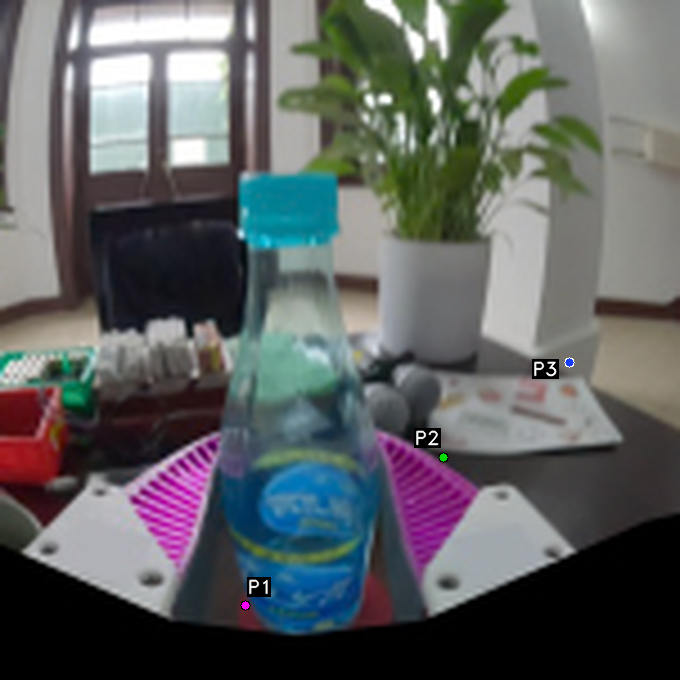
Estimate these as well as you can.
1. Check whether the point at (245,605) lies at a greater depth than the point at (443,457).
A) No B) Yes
A
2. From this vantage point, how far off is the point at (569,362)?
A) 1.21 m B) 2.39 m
A
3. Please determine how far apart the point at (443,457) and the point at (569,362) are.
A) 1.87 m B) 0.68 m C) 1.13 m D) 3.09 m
C
